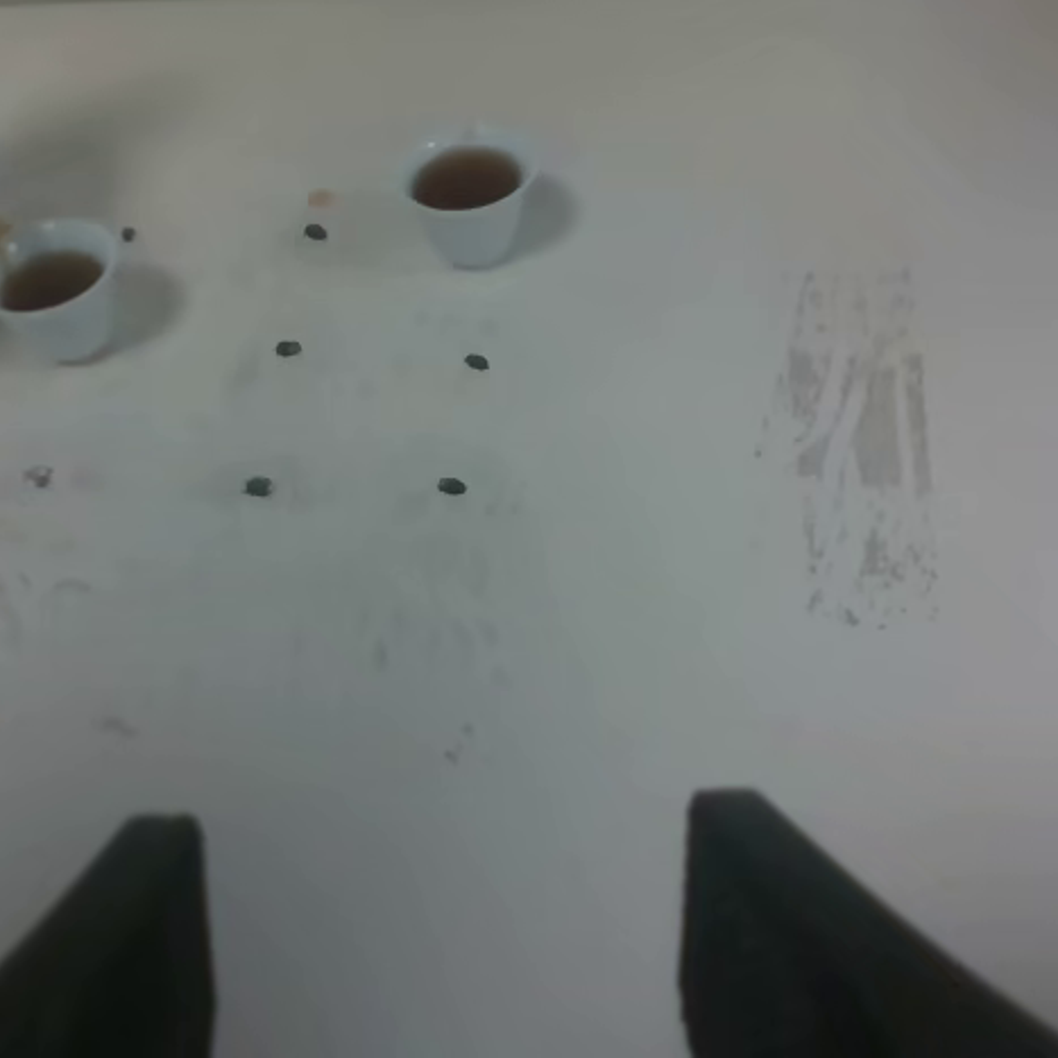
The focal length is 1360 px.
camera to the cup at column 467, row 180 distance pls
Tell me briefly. 21.6 inches, roughly.
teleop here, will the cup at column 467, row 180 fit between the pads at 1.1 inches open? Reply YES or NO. NO
